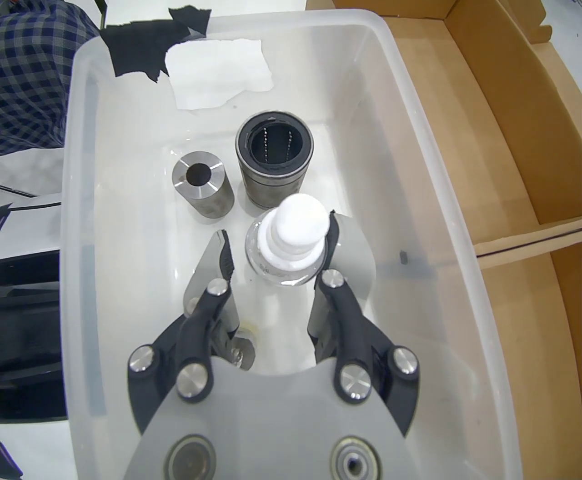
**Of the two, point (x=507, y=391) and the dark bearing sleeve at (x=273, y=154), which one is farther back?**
the dark bearing sleeve at (x=273, y=154)

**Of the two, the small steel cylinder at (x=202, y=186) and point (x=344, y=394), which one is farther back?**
the small steel cylinder at (x=202, y=186)

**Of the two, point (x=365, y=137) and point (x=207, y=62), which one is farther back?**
point (x=365, y=137)

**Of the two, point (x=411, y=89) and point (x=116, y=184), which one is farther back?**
point (x=116, y=184)

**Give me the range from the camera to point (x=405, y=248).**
around 0.144 m

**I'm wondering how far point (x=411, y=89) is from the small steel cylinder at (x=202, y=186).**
around 0.147 m

